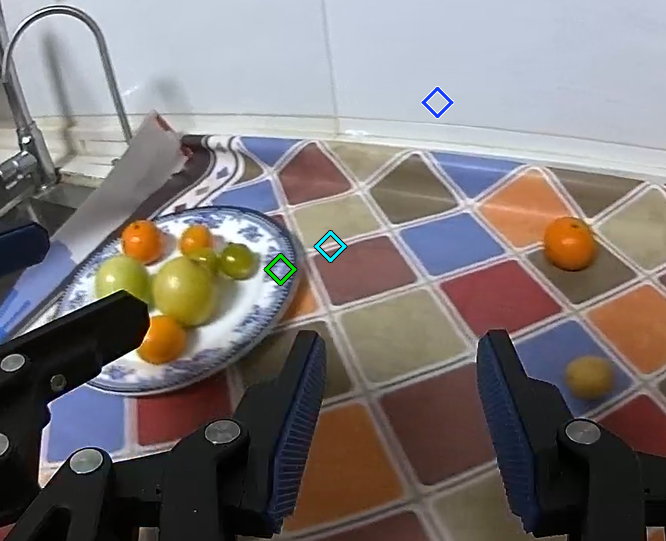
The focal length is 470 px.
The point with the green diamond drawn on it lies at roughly 14.5in from the camera.
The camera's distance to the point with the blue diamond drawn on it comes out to 16.2in.
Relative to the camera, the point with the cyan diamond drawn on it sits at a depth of 15.8in.
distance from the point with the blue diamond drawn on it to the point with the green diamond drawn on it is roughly 8.3in
